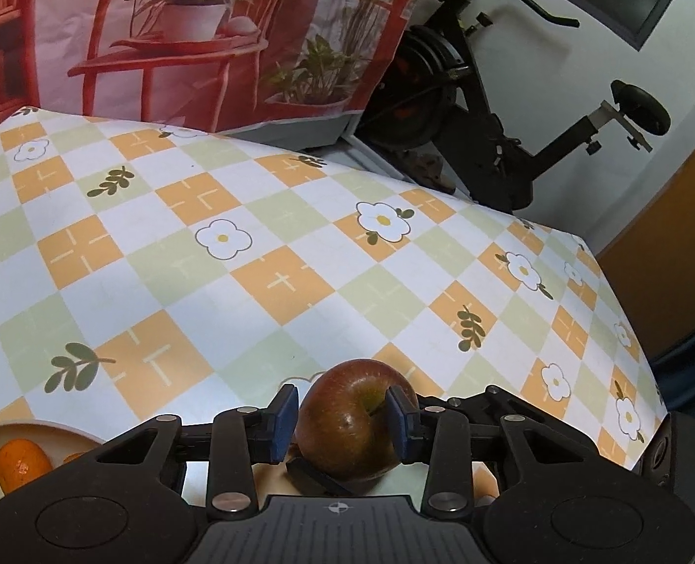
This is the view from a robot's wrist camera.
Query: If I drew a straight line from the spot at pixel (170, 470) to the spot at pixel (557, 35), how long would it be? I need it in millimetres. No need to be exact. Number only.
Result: 1532
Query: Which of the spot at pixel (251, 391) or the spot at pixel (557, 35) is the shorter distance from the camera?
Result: spot at pixel (251, 391)
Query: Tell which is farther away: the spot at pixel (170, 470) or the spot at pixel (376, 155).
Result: spot at pixel (376, 155)
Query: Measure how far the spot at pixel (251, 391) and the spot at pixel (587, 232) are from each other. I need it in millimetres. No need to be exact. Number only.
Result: 1451
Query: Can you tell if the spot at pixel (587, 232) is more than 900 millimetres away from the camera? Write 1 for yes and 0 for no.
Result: 1
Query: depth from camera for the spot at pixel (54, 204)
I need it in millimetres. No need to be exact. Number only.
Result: 228
